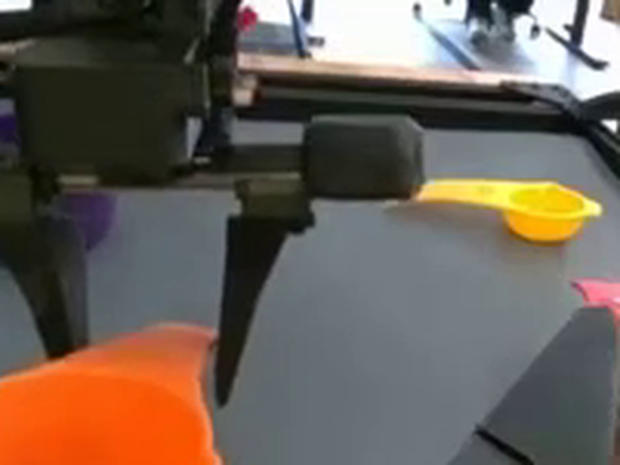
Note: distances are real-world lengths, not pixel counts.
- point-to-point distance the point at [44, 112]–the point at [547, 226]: 35.3 cm
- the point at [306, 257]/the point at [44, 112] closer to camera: the point at [44, 112]
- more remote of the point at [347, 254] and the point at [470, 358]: the point at [347, 254]
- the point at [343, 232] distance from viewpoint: 59.6 cm
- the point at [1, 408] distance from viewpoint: 36.2 cm
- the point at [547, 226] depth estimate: 60.4 cm
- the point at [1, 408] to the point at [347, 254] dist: 24.1 cm
